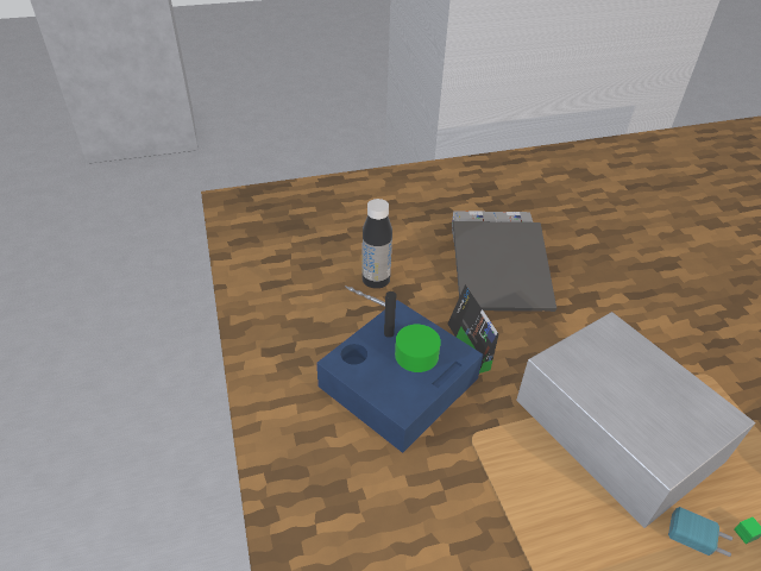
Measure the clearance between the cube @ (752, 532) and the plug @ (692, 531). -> 1.6 cm
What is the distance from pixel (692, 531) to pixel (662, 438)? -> 9.8 cm
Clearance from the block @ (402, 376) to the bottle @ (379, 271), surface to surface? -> 7.6 cm
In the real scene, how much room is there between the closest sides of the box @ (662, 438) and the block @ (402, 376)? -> 5.8 cm
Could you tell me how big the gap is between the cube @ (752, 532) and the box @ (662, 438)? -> 5.4 cm
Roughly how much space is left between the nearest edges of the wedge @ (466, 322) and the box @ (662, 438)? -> 5.6 cm
